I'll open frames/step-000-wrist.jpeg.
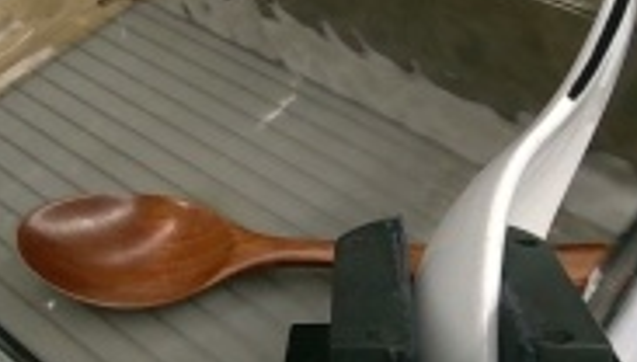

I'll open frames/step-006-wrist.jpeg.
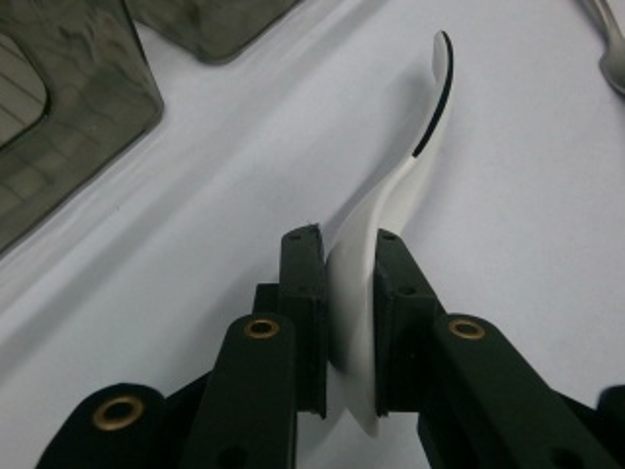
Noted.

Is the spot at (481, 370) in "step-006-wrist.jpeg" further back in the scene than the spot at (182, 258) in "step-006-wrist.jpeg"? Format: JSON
{"value": false}
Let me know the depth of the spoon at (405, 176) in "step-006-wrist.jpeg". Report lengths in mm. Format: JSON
{"value_mm": 122}
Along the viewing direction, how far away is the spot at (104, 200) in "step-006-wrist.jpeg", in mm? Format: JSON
{"value_mm": 143}
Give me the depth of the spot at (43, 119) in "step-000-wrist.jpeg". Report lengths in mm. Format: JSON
{"value_mm": 299}
